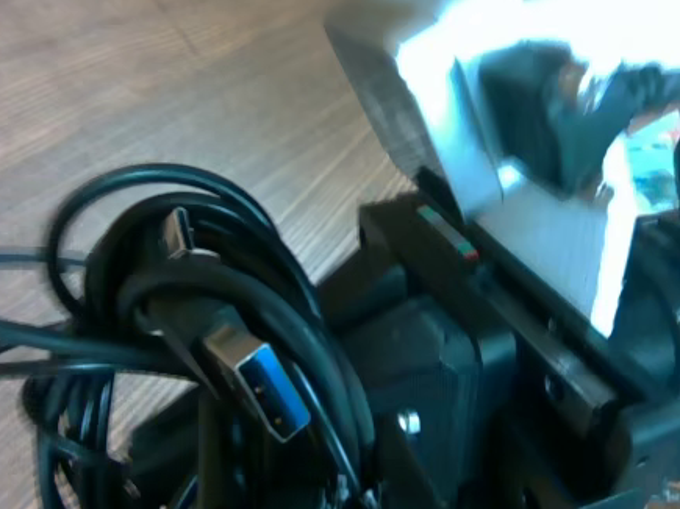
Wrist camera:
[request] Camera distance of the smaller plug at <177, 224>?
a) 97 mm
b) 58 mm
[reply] a)
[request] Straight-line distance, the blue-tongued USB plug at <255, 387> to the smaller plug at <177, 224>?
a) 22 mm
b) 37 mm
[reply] b)
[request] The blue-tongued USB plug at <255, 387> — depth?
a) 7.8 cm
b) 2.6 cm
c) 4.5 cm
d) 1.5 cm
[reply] a)
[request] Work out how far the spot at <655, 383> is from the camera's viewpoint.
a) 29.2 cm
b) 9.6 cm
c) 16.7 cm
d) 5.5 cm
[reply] b)
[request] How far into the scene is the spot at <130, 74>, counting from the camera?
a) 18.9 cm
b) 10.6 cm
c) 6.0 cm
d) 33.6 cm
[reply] d)
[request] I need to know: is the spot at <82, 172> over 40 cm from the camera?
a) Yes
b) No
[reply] b)
